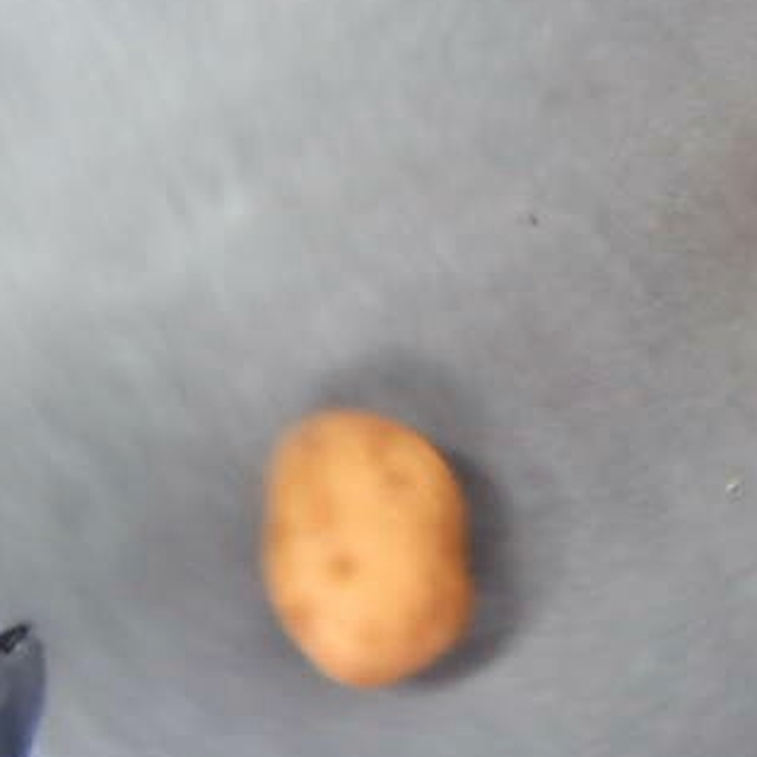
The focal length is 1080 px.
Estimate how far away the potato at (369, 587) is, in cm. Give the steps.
True size ~ 8.4 cm
Edges: (357, 411), (376, 685)
Apparent size = sqrt((376 - 357)**2 + (685 - 411)**2) = 275 px
Distance from the camera = focal length * true size / apparent size = 1080 * 8.4 / 275 = 33.0 cm
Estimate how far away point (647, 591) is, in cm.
34.4
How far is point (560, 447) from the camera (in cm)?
36.9
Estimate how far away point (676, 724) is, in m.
0.327
